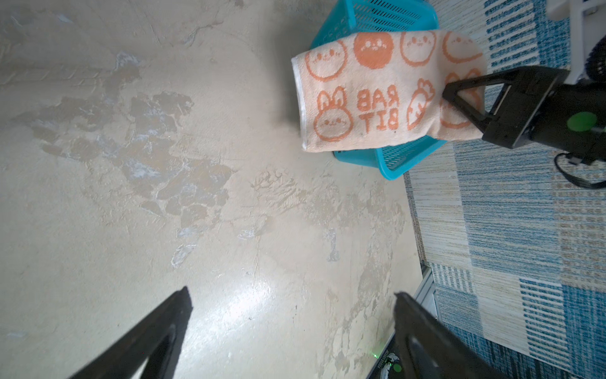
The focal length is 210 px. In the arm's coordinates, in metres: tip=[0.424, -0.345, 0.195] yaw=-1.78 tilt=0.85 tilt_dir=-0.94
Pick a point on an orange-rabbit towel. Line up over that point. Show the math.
Orange-rabbit towel: pixel (370, 98)
Going straight down, the gripper lands at: (192, 251)
Offset right in the picture ≈ 0.179 m
Offset up in the picture ≈ 0.177 m
Picture right, in the arm's axes = (cos(yaw), sin(yaw)) = (cos(-1.78), sin(-1.78)) = (-0.208, -0.978)
Picture up, in the arm's axes = (-sin(yaw), cos(yaw)) = (0.978, -0.208)
Move = offset right × picture right + offset up × picture up = 0.179 × (-0.208, -0.978) + 0.177 × (0.978, -0.208) = (0.136, -0.212) m
New position = tip + move = (0.424, -0.345) + (0.136, -0.212) = (0.560, -0.557) m
Distance to move = √(0.136² + (-0.212)²) = 0.252 m
Lined up to begin with (within 0.02 m)? 0.252 ≥ 0.02, so no
